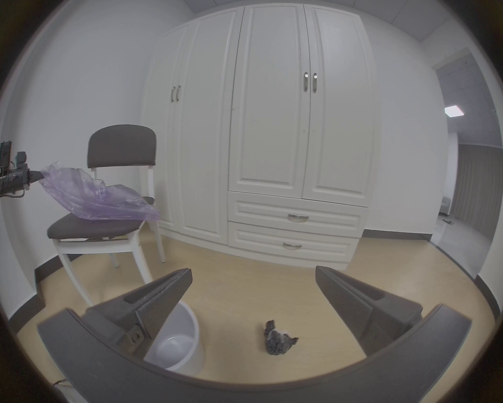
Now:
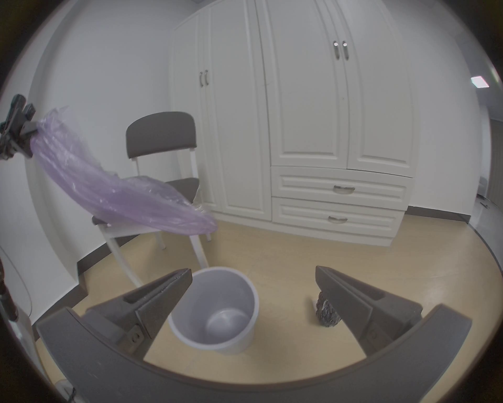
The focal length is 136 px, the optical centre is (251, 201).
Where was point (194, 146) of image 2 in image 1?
[152, 163]
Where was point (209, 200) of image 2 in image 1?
[166, 219]
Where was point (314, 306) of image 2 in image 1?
[263, 334]
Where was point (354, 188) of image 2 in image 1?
[308, 217]
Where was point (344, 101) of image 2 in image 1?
[305, 133]
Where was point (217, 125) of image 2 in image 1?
[181, 143]
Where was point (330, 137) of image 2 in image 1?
[287, 167]
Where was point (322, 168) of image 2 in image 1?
[277, 197]
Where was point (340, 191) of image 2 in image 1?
[295, 219]
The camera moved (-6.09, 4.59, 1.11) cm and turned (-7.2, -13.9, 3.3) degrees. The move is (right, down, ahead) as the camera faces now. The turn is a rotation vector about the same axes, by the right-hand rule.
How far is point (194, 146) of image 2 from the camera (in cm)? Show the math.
Same point in image 1: (152, 163)
Lens distortion: too large to triangulate
Estimated depth ≈ 63.5 cm
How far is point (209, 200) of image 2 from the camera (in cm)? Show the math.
Same point in image 1: (166, 219)
Lens distortion: too large to triangulate
Estimated depth ≈ 105.8 cm
